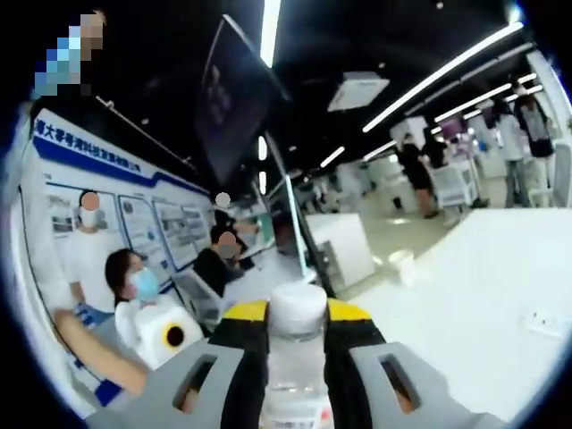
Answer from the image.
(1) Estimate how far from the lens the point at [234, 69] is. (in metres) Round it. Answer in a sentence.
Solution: The point at [234, 69] has a depth from the camera of 0.34 m.
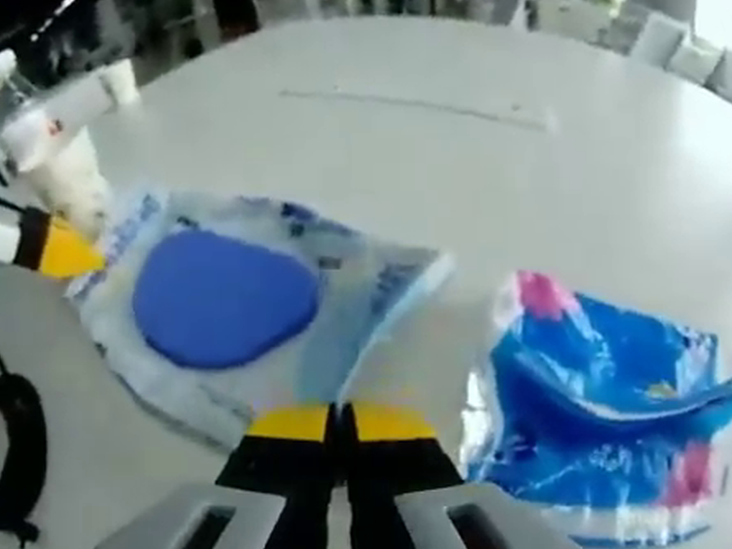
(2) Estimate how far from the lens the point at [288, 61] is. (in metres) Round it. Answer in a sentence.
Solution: The point at [288, 61] has a depth from the camera of 0.47 m.
